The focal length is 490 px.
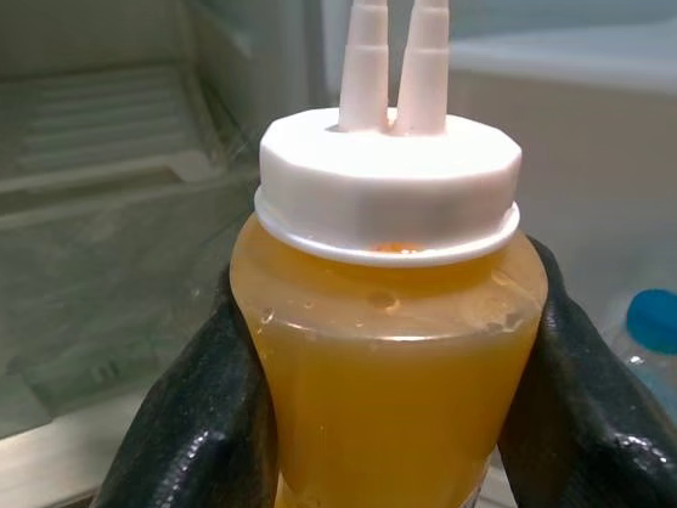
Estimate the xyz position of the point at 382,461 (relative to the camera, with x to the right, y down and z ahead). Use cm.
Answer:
(0.6, 2.8, 6.5)

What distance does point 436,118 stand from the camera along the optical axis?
63 mm

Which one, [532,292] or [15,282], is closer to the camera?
[532,292]

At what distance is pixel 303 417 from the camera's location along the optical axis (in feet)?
0.209

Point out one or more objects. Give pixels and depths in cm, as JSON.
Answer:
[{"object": "blue-capped bottle", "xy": [661, 331], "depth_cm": 19.7}]

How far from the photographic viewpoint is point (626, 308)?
0.215 meters

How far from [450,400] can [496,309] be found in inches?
0.50

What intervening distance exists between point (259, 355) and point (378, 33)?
0.142ft

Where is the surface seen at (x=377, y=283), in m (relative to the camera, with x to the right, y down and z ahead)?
(0.005, 0.004, 0.059)

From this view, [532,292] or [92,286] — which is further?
[92,286]

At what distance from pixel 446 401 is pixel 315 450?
0.064ft

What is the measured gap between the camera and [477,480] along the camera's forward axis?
0.251 ft

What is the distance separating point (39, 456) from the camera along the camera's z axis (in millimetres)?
447

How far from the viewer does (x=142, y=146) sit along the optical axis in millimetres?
385

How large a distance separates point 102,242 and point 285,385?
388mm

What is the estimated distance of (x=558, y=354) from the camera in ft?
0.199

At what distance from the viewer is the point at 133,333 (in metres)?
0.467

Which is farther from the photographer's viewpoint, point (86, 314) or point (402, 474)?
point (86, 314)
